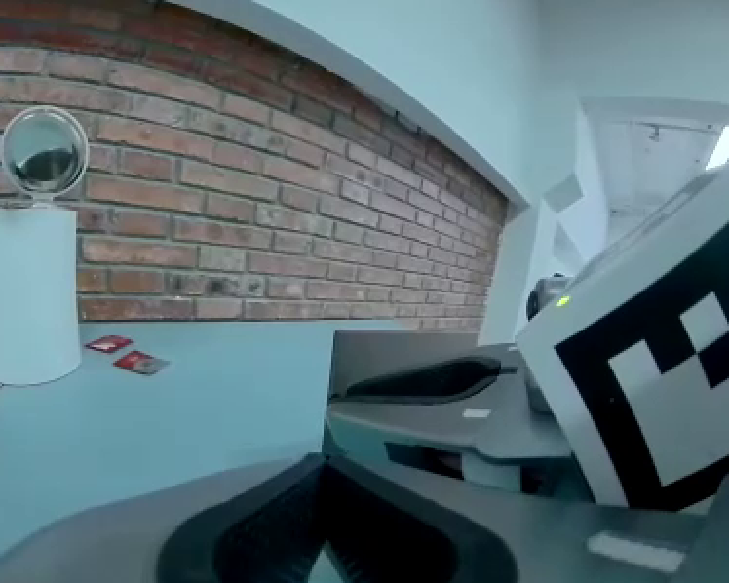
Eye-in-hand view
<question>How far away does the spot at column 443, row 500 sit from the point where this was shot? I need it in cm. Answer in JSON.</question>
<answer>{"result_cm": 7.1}</answer>
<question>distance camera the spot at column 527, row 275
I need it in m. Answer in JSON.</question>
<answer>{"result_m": 1.530}</answer>
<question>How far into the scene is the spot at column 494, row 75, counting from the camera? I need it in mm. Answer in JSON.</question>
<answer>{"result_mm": 1050}</answer>
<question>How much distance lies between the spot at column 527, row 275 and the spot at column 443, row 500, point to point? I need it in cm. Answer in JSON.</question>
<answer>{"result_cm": 169.8}</answer>
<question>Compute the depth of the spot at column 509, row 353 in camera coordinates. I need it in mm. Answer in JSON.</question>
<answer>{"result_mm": 140}</answer>
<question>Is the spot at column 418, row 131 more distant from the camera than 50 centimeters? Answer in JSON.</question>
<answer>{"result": true}</answer>
